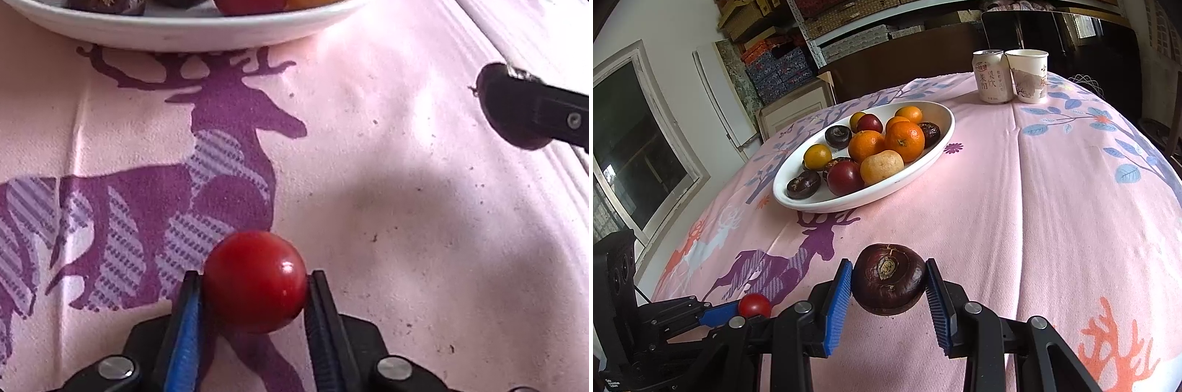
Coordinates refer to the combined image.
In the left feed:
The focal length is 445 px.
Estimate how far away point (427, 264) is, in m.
0.152
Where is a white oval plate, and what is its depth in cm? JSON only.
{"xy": [353, 1], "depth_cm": 19.6}
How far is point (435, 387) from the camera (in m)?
0.071
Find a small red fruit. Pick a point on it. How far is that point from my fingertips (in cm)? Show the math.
Where the fingertips would meet: at (251, 291), depth ≈ 13.1 cm
Small red fruit: at (256, 281), depth ≈ 10.7 cm
Ahead = object depth - fingertip depth = 10.7 - 13.1 = -2.4 cm
Right of the fingertips ≈ 0.1 cm
Down from the fingertips ≈ -0.9 cm
Straight-line distance = √(ahead² + right² + down²) = √((-2.4)² + 0.1² + (-0.9)²) = 2.6 cm
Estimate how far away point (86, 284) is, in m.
0.135
